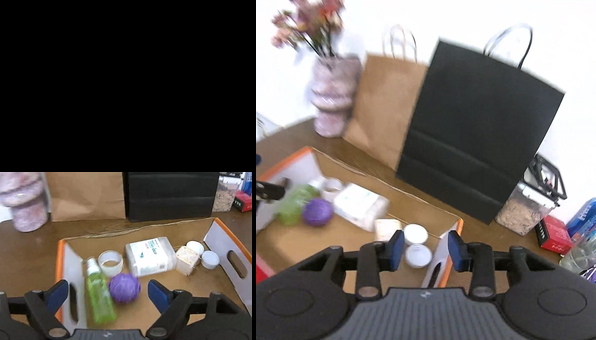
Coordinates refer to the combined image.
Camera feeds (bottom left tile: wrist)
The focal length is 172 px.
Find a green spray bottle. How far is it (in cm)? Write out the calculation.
Location: (100, 293)
Endpoints: (87, 294), (108, 288)
Apparent span = sqrt((108 - 87)^2 + (294 - 288)^2) = 22 px
Actual span: about 3.4 cm
Depth = focal length * actual span / apparent span = 172 * 3.4 / 22 = 26.6 cm
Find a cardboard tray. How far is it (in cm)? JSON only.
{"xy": [247, 270], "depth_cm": 23.3}
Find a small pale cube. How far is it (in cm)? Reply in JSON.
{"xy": [187, 259], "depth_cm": 29.2}
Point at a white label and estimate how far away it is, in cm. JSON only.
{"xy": [149, 258], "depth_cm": 28.9}
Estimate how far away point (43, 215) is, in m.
0.461
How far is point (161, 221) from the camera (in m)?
0.445
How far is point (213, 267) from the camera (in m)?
0.300
